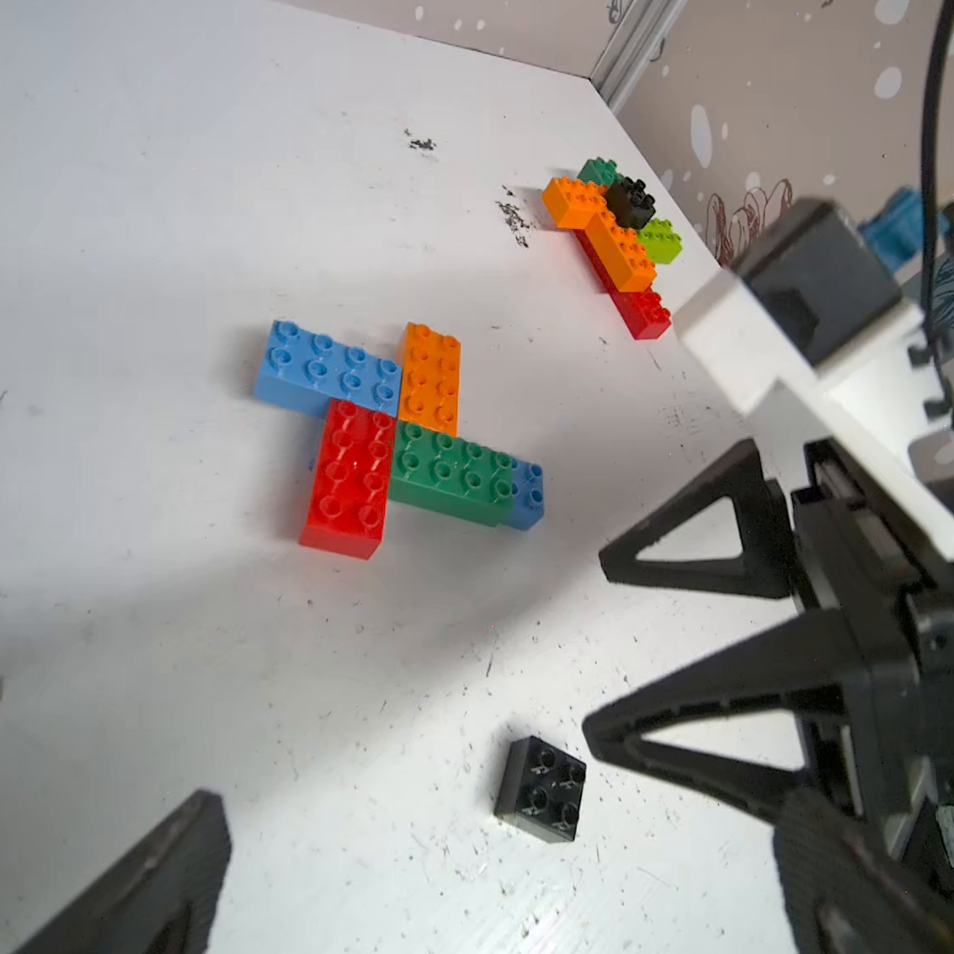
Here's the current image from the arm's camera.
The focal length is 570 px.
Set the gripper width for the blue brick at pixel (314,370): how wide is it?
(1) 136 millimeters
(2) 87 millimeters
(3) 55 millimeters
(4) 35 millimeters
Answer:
(4) 35 millimeters
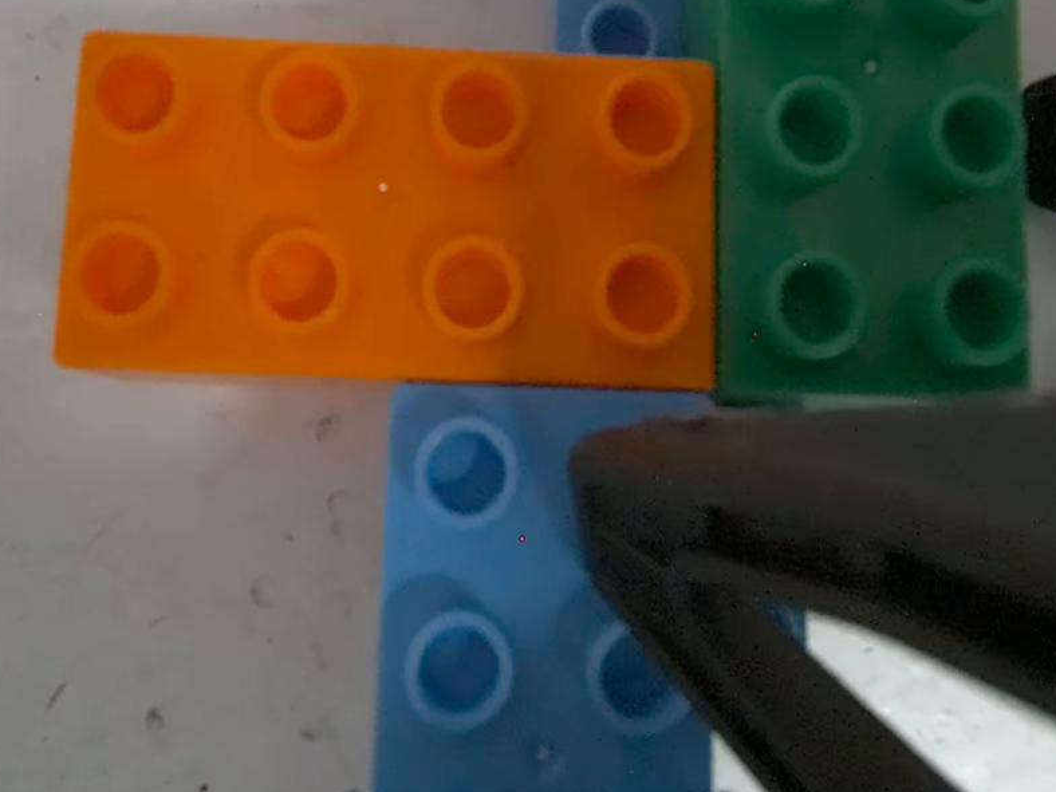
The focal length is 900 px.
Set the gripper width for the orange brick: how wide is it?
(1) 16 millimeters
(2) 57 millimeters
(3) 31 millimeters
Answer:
(3) 31 millimeters
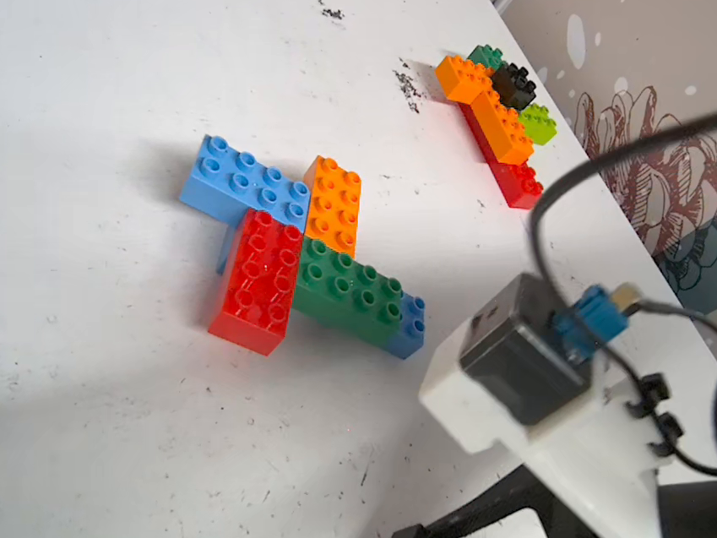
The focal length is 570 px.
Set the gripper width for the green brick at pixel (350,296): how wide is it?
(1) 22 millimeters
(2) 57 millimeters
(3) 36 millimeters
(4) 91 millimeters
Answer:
(3) 36 millimeters
